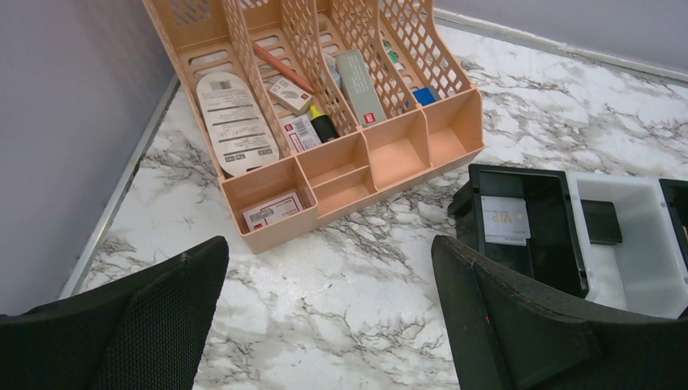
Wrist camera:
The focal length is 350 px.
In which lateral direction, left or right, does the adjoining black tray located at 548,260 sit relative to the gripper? The adjoining black tray located at 548,260 is positioned to the gripper's right.
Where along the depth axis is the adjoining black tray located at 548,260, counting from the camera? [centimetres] The depth of the adjoining black tray located at 548,260 is 42.2 cm.
